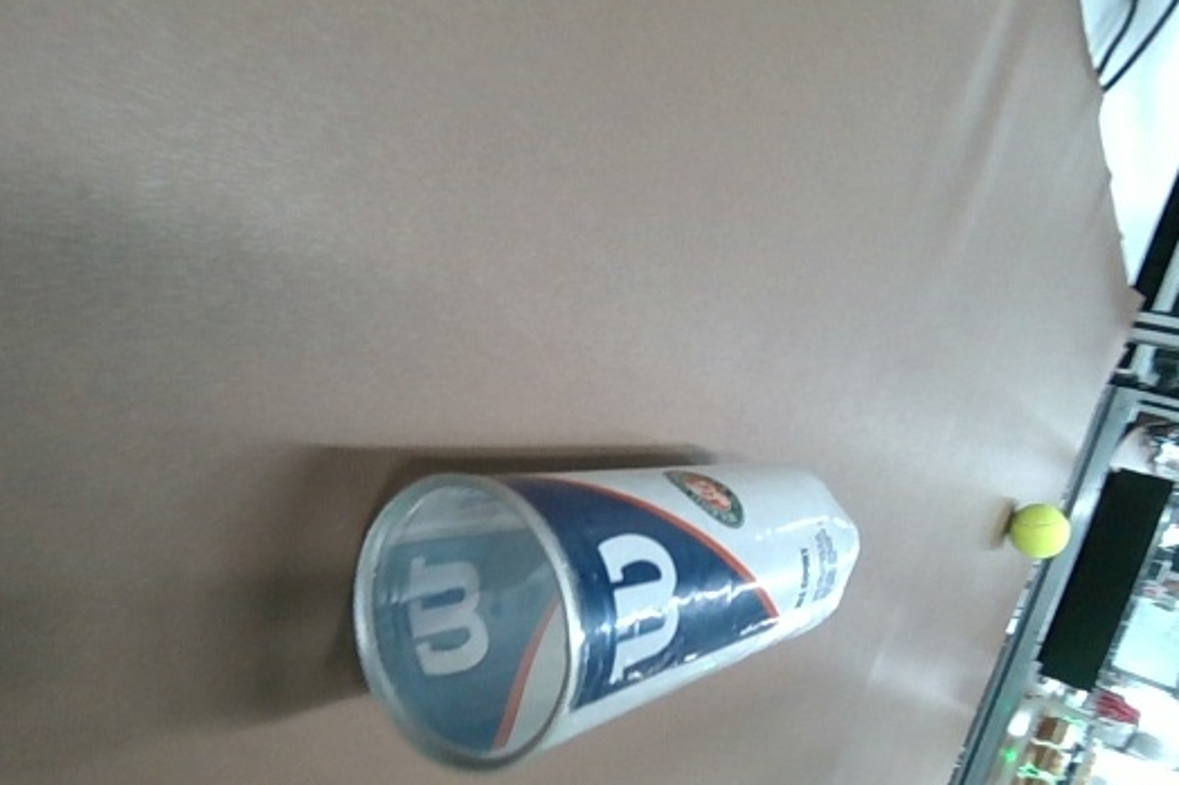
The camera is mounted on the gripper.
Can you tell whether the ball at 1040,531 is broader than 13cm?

nope

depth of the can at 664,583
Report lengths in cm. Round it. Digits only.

24

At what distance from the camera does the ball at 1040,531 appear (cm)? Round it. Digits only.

108

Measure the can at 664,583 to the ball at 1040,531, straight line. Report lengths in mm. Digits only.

995

